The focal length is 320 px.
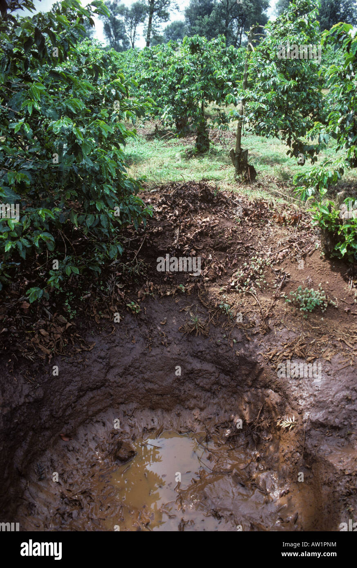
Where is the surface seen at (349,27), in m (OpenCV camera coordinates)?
(1.97, -2.96, 3.64)

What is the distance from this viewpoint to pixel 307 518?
10.00 feet

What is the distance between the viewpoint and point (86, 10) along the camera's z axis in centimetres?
300

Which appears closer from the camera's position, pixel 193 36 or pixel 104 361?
pixel 104 361

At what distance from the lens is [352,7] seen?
965 inches

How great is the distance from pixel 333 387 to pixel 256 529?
1678 millimetres

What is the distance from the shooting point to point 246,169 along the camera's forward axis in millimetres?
6879

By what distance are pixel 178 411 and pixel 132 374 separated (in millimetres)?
785

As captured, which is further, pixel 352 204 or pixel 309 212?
pixel 309 212

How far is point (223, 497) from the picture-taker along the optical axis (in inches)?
132

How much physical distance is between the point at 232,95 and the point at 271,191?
2.22 m

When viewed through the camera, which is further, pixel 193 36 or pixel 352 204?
pixel 193 36

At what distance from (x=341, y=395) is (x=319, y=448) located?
2.06 ft

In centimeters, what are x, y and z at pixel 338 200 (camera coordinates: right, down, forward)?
(246, -128, 486)

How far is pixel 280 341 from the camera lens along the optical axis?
417 centimetres

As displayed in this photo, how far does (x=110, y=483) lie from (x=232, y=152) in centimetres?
652

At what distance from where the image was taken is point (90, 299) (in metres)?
4.31

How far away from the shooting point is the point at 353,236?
4.22 meters

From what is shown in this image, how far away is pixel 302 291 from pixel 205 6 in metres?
34.8

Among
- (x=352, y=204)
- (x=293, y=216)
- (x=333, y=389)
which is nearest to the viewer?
(x=333, y=389)

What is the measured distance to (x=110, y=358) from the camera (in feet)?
13.5

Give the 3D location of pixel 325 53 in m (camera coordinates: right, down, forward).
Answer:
(3.31, -5.20, 7.11)

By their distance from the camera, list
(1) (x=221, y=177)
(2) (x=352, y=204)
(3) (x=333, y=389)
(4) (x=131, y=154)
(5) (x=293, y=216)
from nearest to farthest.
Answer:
1. (3) (x=333, y=389)
2. (2) (x=352, y=204)
3. (5) (x=293, y=216)
4. (1) (x=221, y=177)
5. (4) (x=131, y=154)
